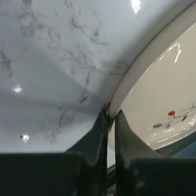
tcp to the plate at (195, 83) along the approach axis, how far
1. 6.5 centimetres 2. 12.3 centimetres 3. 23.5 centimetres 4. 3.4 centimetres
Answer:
4
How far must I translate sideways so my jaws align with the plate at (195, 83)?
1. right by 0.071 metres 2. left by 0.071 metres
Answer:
1
